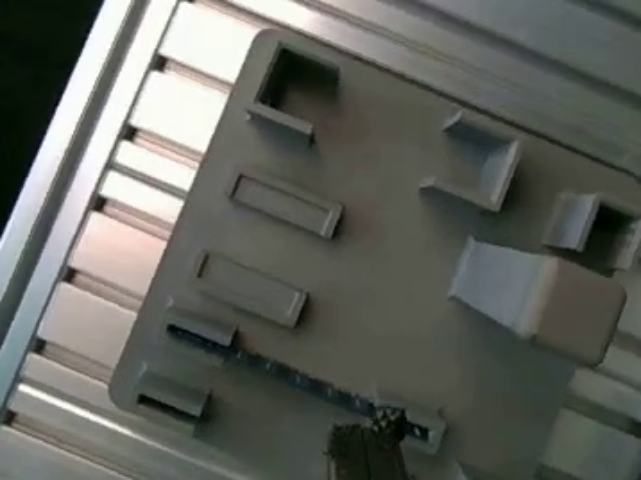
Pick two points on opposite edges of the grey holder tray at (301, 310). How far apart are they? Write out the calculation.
True size ≈ 21.6 cm
Edge pixels: (181, 216), (569, 379)
Size in the image = √((569 - 181)² + (379 - 216)²) = 421 px
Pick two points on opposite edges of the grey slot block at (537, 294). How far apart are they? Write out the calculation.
True size ≈ 2.8 cm
Edge pixels: (520, 336), (553, 256)
Size in the image = √((553 - 520)² + (336 - 256)²) = 87 px
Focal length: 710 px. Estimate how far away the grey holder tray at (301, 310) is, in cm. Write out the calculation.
Depth = focal length × true size / size in the image = 710 × 21.6 / 421 = 36.4 cm
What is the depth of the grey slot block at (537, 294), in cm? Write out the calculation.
Depth = focal length × true size / size in the image = 710 × 2.8 / 87 = 22.9 cm
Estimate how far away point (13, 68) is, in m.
1.203
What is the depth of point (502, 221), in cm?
36.6
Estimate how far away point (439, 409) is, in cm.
36.1
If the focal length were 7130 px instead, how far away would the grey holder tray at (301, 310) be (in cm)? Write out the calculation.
Depth = focal length × true size / size in the image = 7130 × 21.6 / 421 = 365.8 cm
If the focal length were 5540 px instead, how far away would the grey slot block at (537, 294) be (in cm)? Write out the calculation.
Depth = focal length × true size / size in the image = 5540 × 2.8 / 87 = 178.3 cm
